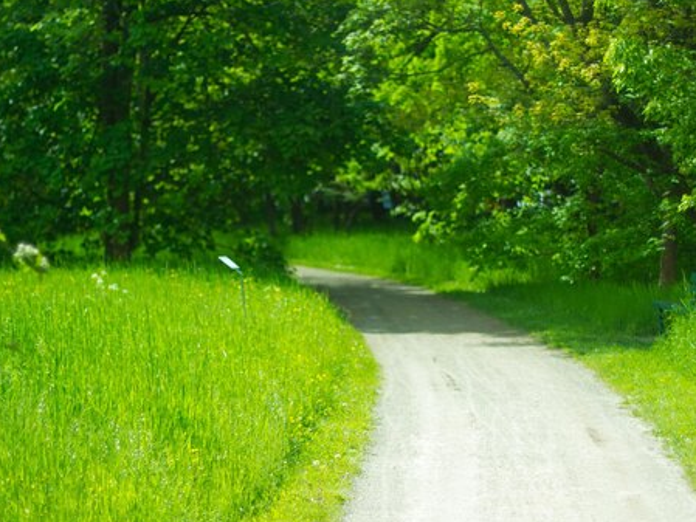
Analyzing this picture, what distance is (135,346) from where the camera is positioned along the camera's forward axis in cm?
1225

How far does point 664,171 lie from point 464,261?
902 cm

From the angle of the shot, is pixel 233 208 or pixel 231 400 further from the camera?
pixel 233 208

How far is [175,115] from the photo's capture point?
2516cm

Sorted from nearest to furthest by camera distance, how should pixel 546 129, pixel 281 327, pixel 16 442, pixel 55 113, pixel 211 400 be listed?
1. pixel 16 442
2. pixel 211 400
3. pixel 281 327
4. pixel 546 129
5. pixel 55 113

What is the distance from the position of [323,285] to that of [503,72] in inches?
338

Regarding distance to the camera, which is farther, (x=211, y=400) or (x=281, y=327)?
(x=281, y=327)

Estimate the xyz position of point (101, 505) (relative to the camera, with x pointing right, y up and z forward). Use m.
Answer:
(-1.46, -1.45, 7.88)

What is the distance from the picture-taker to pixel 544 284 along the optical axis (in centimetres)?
2321

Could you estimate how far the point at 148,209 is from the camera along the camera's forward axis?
25.4 metres

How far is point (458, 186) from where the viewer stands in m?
24.4

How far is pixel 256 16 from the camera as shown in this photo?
81.1 ft

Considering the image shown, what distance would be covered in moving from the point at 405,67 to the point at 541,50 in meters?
6.77

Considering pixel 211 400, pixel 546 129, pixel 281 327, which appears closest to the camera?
pixel 211 400

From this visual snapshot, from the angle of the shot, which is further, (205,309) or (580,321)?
(580,321)

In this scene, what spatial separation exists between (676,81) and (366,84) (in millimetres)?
9727

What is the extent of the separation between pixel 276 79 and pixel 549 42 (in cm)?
744

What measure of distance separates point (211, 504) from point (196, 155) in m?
16.4

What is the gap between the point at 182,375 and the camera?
36.8 feet

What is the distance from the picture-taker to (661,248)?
767 inches

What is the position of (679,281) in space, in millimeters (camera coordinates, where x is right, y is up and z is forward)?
(5207, -317, 20509)

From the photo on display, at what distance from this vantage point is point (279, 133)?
2339 cm

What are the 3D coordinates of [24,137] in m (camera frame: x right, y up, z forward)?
(-5.92, 2.27, 24.27)
